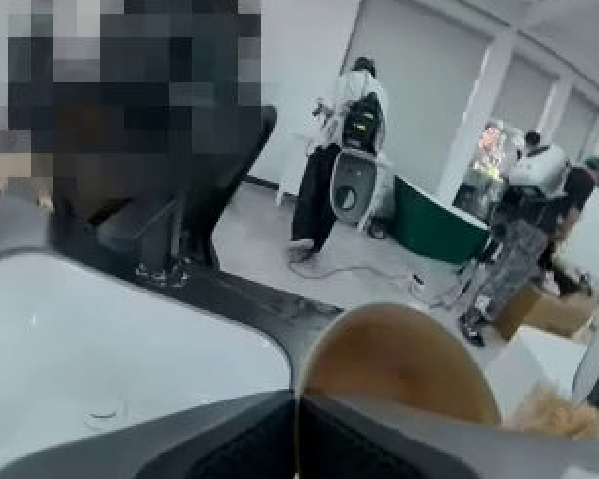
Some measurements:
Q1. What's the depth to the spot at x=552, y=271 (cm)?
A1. 204.3 centimetres

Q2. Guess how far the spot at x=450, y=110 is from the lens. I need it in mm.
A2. 3143 millimetres

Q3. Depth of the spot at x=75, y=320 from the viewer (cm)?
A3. 29.0 centimetres

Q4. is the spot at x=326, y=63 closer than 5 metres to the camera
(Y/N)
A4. Y

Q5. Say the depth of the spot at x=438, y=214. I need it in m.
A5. 2.746 metres

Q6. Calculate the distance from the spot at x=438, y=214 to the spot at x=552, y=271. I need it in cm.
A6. 115.4 centimetres

